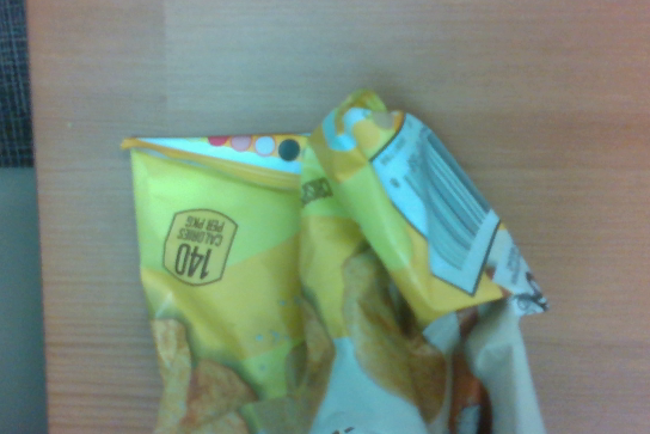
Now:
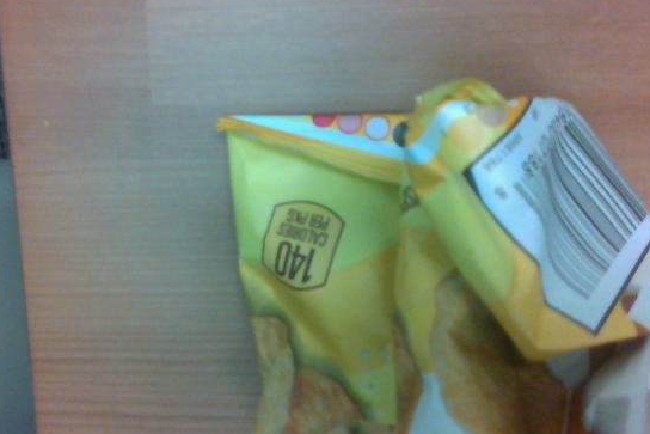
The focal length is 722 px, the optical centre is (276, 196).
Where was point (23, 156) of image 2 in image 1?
[47, 154]
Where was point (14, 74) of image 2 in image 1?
[42, 80]
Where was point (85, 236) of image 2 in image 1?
[101, 228]
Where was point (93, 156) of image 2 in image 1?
[111, 155]
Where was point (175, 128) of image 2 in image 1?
[187, 132]
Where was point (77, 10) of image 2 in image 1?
[102, 23]
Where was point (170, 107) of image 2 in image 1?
[183, 112]
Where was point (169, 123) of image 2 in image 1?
[181, 128]
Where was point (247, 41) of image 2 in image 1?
[255, 55]
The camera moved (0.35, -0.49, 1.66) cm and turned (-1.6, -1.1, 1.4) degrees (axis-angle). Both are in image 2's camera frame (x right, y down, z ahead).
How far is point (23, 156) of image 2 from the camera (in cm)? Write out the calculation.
Match in image 1: (47, 154)
Lens distortion: small
Corrected for the turn = (47, 154) rotated by (1.6, 1.1, -1.4) degrees = (61, 139)
Parallax in x = 61 - 23 = 38 px
Pixels from centre = 61 - 276 = -215 px
Depth = (focal length * move right - pixels from centre * move ahead) / parallax = (722 * 0.35 - (-215) * 1.66) / 38 = (252.7 - (-356.9)) / 38 = 609.6 / 38 = 16.0 cm
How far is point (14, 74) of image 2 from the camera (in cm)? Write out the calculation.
Match in image 1: (42, 80)
Lens distortion: small
Corrected for the turn = (42, 80) rotated by (1.6, 1.1, -1.4) degrees = (53, 66)
Parallax in x = 53 - 14 = 39 px
Pixels from centre = 53 - 276 = -223 px
Depth = (focal length * move right - pixels from centre * move ahead) / parallax = (722 * 0.35 - (-223) * 1.66) / 39 = (252.7 - (-370.18)) / 39 = 622.88 / 39 = 16.0 cm
